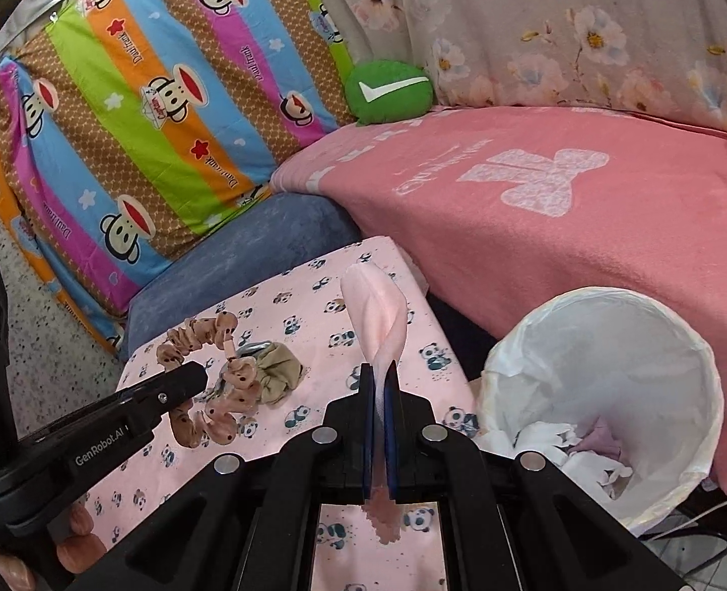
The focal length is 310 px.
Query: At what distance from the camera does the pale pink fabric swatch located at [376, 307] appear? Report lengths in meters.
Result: 0.134
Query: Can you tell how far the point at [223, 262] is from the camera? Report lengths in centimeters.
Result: 76.4
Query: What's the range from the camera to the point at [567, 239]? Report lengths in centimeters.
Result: 31.0
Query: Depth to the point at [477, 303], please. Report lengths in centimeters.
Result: 51.0
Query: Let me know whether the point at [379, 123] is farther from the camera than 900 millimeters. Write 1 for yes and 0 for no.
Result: 1
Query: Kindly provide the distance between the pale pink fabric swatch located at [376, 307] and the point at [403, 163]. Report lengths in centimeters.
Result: 59.7
